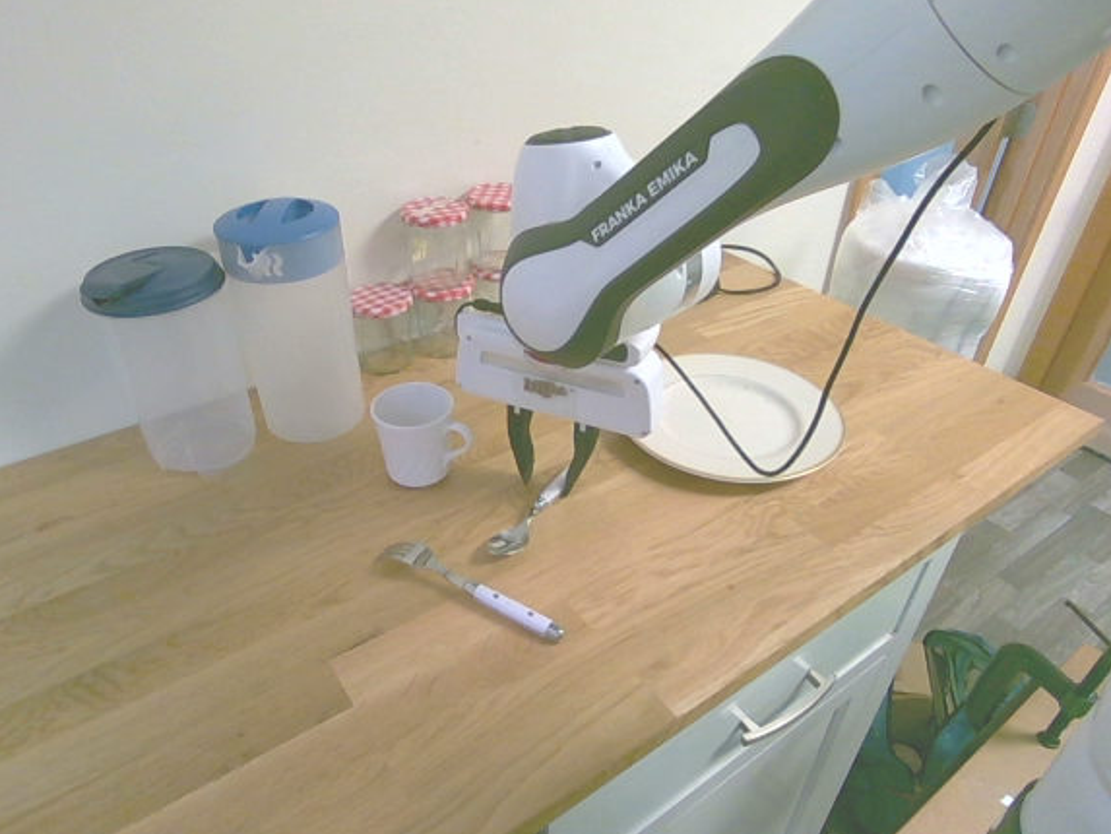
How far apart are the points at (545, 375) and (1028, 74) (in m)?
0.419
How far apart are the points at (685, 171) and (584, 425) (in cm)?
33.1
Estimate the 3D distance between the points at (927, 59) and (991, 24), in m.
0.026
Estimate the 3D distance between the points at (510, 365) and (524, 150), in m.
0.198
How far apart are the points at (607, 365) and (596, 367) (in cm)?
1.0
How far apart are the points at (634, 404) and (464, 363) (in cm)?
17.1
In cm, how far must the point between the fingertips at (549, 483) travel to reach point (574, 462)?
5.6
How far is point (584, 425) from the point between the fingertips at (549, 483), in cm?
9.9
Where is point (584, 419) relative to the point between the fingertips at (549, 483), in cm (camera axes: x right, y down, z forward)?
2.7, -6.3, -8.7
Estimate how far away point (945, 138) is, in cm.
38.4
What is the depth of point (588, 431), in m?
0.716
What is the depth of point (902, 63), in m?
0.353
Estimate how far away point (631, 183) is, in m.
0.434
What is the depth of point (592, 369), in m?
0.656
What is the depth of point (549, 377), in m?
0.697
